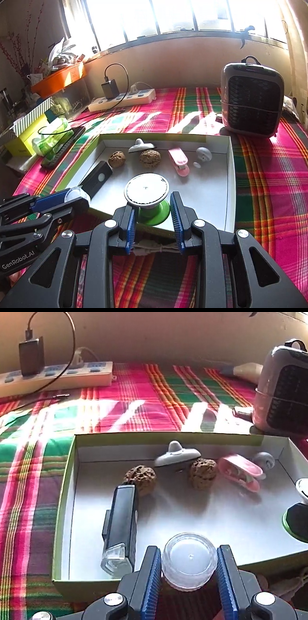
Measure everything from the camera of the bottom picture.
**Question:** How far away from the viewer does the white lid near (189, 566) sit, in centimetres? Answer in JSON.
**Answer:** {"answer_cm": 11}

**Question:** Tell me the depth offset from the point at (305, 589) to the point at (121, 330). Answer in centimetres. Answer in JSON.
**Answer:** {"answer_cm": 34}

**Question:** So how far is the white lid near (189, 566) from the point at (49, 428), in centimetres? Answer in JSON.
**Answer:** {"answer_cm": 26}

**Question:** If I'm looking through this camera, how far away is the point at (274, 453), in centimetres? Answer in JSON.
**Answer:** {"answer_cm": 27}

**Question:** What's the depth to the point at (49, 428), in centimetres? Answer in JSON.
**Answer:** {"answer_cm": 29}

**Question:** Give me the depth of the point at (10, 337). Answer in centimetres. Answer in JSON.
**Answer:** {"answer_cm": 44}

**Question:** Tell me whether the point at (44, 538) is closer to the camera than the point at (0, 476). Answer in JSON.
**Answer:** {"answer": true}

